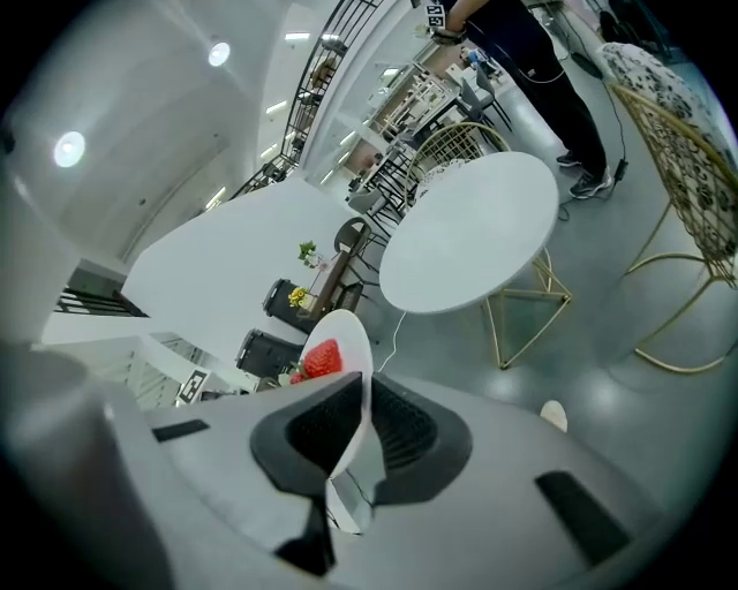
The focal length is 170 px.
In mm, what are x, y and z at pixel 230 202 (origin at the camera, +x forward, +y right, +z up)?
(2563, -2565, 1698)

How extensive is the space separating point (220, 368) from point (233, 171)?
6.691 metres

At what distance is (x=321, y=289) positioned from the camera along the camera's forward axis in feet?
4.325

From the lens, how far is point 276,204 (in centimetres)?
297.3

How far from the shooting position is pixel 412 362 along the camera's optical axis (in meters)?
1.076

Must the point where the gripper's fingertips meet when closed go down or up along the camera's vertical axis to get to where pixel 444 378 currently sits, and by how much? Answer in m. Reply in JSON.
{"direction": "down", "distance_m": 0.403}

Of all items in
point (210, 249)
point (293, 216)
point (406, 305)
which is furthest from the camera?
point (293, 216)

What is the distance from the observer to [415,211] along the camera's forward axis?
0.567 metres

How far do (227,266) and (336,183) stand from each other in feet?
16.776

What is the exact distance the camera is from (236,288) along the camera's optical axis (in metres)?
2.424

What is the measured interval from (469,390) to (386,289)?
67.3 centimetres

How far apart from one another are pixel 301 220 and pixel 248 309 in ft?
6.199

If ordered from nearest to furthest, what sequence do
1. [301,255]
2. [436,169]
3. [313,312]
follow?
[436,169] < [313,312] < [301,255]

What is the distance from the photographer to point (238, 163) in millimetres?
4556

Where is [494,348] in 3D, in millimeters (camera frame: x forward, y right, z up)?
(699, 596, -262)

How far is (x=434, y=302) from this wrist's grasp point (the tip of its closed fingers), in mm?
227

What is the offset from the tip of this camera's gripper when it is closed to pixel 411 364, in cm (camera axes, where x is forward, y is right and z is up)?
(96.3, 29.0, -41.3)

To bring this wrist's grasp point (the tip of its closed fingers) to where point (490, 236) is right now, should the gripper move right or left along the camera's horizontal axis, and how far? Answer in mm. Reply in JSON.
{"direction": "right", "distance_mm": 217}

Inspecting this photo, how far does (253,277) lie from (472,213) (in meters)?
3.061

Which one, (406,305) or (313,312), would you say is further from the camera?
(313,312)

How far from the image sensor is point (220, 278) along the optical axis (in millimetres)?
2334

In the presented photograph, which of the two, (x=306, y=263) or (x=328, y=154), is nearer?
(x=306, y=263)

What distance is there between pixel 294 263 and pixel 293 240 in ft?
1.498

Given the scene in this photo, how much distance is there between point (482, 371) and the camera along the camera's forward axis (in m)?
0.690

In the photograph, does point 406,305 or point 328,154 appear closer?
point 406,305

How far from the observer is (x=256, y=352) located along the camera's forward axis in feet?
6.549

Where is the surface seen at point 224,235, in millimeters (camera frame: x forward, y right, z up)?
(2442, -2457, 986)
